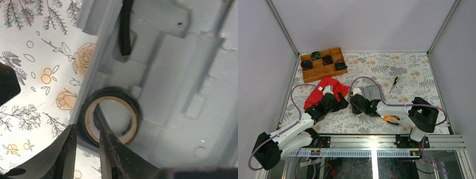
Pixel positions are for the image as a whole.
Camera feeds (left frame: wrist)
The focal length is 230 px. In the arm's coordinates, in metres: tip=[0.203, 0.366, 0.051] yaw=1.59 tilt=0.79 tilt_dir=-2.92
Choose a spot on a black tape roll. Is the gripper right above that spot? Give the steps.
Black tape roll: pixel (110, 113)
Spot straight below the gripper: (93, 124)
Error right in the image ~ 0.011 m
Error up in the image ~ 0.006 m
Image right, in the arm's axes = (cos(yaw), sin(yaw)) = (cos(1.59), sin(1.59)) = (-0.019, 1.000)
Image up, in the arm's axes = (-sin(yaw), cos(yaw)) = (-1.000, -0.019)
Move = error right * image right + error up * image up = 0.011 * (-0.019, 1.000) + 0.006 * (-1.000, -0.019) = (-0.006, 0.011) m
Goal = tip + move = (0.203, 0.366) + (-0.006, 0.011) = (0.197, 0.377) m
Length of the move = sqrt((-0.006)**2 + 0.011**2) = 0.013 m
Lined up (within 0.02 m)? 0.013 < 0.02, so yes
